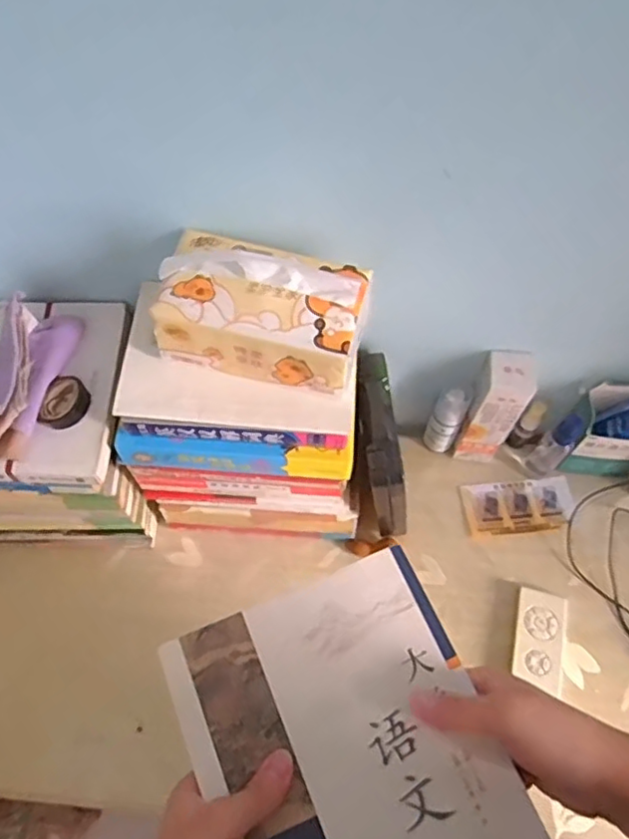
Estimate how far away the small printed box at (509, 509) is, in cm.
74.0
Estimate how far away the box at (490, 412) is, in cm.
68.9
